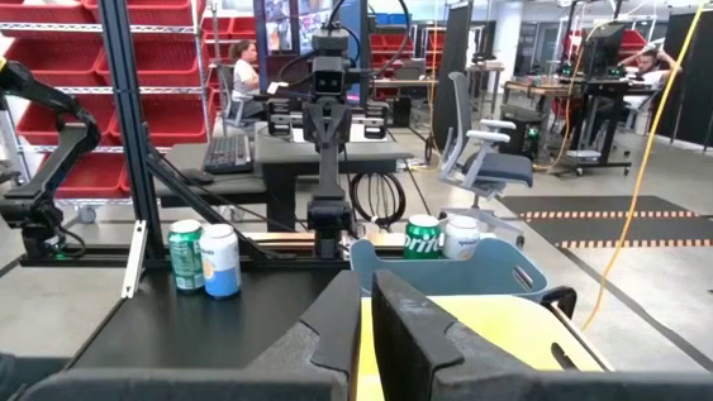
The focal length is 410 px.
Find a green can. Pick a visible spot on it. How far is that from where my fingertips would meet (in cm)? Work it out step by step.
Where the fingertips would meet: pixel (365, 288), depth ≈ 10.9 cm
Green can: pixel (185, 229), depth ≈ 71.9 cm
Forward = object depth - fingertip depth = 71.9 - 10.9 = 61.0 cm
Right of the fingertips ≈ -25.4 cm
Down from the fingertips ≈ 0.2 cm
Distance = √(forward² + right² + down²) = √(61.0² + (-25.4)² + 0.2²) = 66.1 cm
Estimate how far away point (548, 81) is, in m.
4.466
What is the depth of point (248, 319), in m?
0.679
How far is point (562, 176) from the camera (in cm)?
401.5
